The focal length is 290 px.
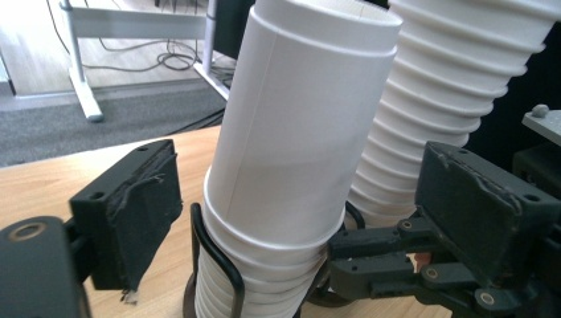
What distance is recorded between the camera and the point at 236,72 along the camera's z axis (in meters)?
0.13

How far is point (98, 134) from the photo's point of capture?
1.28m

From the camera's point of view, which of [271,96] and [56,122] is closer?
[271,96]

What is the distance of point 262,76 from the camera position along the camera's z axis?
0.11 metres

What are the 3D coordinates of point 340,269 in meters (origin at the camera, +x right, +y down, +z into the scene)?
(0.030, 0.056, 0.144)

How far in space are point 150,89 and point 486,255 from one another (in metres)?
1.85

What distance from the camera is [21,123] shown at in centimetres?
121.9

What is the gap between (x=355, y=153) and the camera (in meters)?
0.13

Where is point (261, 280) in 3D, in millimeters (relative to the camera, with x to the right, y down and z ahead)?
(-11, 69, 163)

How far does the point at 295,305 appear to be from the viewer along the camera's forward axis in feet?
0.67

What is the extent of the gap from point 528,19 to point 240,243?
184 mm

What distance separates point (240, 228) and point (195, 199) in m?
0.22

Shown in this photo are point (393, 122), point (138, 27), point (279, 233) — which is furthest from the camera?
point (138, 27)

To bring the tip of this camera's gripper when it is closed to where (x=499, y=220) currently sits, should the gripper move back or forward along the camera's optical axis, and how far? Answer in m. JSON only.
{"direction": "back", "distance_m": 0.048}

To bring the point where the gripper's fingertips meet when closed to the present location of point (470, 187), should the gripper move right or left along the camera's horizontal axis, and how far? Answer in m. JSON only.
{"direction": "right", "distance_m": 0.040}

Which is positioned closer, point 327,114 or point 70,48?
point 327,114

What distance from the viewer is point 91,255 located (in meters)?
0.07

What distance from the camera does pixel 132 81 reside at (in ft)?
5.55

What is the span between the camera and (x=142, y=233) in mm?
77

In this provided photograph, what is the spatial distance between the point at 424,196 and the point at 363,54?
0.05 m

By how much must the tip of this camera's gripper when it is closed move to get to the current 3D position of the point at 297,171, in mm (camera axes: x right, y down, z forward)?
(-2, -2, 11)

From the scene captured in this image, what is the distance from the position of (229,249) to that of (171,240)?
16.9cm

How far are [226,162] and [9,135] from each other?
4.851ft

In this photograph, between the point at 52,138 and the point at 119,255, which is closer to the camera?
the point at 119,255

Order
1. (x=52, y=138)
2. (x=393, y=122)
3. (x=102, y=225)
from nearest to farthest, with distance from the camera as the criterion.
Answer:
(x=102, y=225), (x=393, y=122), (x=52, y=138)

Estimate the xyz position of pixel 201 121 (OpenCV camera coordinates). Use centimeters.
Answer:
(-42.5, -20.4, 155.3)

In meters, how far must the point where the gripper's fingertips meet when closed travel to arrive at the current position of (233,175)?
0.04
